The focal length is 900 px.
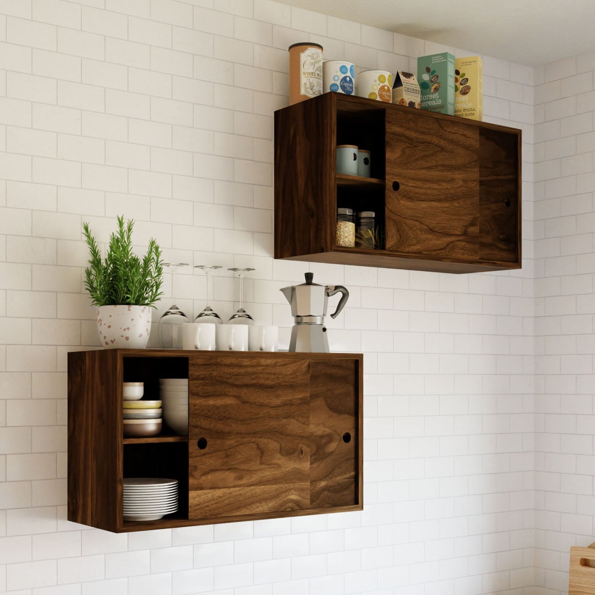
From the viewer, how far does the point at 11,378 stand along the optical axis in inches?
94.7

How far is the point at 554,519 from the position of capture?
3458mm

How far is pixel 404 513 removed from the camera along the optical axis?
3145 millimetres

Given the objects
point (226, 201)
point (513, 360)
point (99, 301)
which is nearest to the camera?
point (99, 301)

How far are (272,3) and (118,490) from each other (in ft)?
5.41

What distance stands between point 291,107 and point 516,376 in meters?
1.43

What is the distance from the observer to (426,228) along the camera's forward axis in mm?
2899

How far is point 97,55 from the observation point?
260 cm

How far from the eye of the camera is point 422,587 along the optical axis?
317cm

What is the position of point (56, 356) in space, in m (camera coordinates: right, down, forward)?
(-0.67, 0.16, 2.48)

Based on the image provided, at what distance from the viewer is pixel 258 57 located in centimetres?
291

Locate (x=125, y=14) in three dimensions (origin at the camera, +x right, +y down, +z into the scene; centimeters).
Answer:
(-51, -83, 266)

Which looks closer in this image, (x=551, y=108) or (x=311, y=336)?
(x=311, y=336)

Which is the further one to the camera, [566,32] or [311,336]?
[566,32]

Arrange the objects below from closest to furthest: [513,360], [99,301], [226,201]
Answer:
[99,301], [226,201], [513,360]

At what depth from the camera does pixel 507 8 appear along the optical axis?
3.02 metres

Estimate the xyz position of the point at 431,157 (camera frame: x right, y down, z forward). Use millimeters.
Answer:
(435, -455, 2917)

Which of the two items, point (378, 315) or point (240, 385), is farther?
point (378, 315)

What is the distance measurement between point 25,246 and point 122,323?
0.36m

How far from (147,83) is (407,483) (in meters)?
1.61

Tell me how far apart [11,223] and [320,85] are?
41.5 inches

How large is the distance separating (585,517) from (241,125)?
6.27 ft

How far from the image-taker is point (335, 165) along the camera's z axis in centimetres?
270
